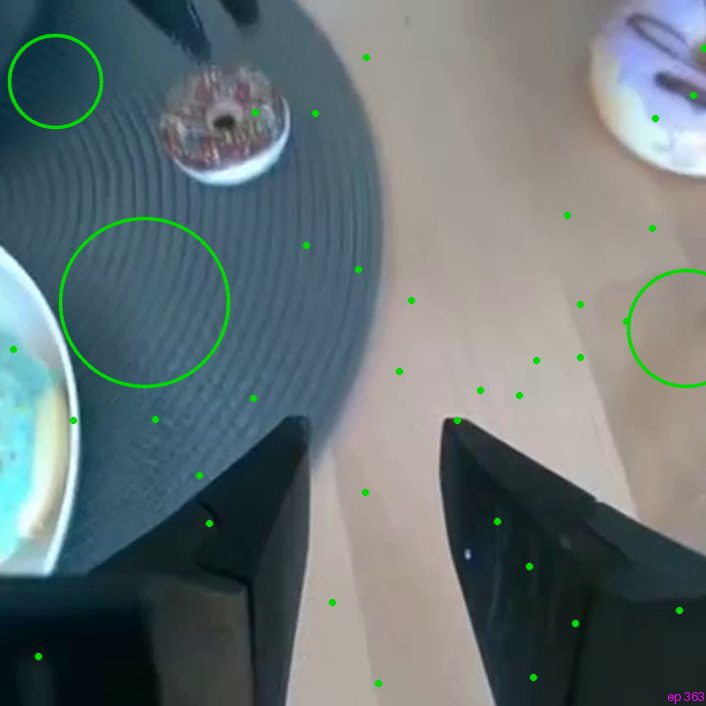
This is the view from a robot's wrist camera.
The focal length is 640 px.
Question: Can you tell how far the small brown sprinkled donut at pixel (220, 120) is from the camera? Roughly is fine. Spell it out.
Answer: twenty-five centimetres

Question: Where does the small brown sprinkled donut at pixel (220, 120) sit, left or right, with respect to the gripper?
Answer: left

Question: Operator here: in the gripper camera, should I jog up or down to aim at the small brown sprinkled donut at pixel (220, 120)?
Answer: up

